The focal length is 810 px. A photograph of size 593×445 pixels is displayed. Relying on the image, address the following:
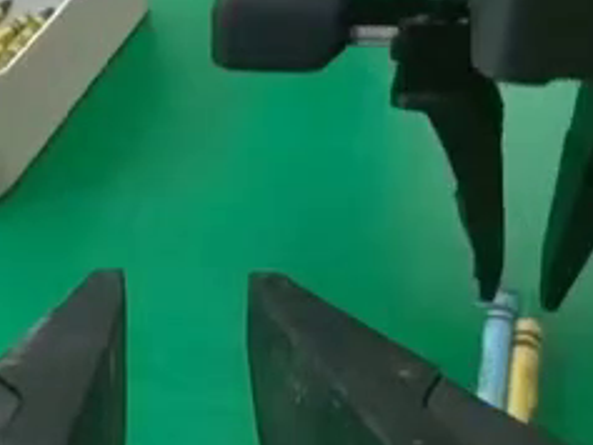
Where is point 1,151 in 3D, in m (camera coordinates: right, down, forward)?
(-0.127, -0.030, 0.334)

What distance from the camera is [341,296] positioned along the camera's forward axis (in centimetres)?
30.9

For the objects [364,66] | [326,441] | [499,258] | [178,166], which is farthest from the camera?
[364,66]

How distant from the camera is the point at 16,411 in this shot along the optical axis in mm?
64

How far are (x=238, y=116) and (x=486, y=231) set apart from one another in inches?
5.81

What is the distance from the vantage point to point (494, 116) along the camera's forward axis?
9.55 inches

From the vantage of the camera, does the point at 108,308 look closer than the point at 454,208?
Yes

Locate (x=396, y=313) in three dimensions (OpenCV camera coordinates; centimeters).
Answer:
(3.3, 3.2, 30.3)

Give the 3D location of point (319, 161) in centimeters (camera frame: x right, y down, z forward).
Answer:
(0.8, -2.6, 35.4)

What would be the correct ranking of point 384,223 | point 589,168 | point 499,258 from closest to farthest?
point 589,168 → point 499,258 → point 384,223

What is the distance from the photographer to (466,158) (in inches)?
9.76

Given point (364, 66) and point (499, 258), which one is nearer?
point (499, 258)

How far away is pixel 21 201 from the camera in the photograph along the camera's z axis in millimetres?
347

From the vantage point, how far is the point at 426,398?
0.075m

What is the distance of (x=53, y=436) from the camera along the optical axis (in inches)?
2.41

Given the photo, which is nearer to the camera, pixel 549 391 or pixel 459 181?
pixel 459 181

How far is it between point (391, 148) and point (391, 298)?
0.076 meters

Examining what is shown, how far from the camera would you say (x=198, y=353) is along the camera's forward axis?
29.5 centimetres

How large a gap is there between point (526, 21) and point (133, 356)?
0.184m

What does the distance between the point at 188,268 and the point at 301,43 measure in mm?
119

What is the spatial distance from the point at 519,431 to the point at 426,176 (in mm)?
279

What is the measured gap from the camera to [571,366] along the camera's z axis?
289 mm

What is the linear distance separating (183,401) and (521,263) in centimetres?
13.1
